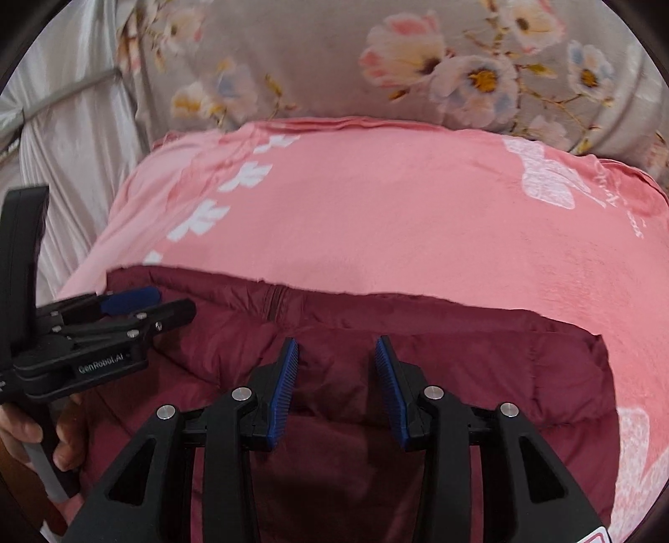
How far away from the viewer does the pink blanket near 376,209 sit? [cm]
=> In this image, the depth of the pink blanket near 376,209 is roughly 32.6 centimetres.
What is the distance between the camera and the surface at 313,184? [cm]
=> The surface at 313,184 appears at a camera distance of 40.5 centimetres.
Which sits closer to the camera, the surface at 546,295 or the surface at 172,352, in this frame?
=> Comparing the surface at 546,295 with the surface at 172,352, the nearer to the camera is the surface at 172,352.
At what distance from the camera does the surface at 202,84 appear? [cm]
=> The distance from the camera to the surface at 202,84 is 47.2 centimetres.
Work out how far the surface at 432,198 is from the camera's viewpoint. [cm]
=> From the viewpoint of this photo, the surface at 432,198 is 32.7 centimetres away.
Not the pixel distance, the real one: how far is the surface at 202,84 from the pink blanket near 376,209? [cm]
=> Taking depth into account, the surface at 202,84 and the pink blanket near 376,209 are 61.1 centimetres apart.
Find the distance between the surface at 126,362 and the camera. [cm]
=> Looking through the camera, the surface at 126,362 is about 9.0 centimetres away.
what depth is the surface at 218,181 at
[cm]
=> The camera is separated from the surface at 218,181 by 48.8 centimetres.
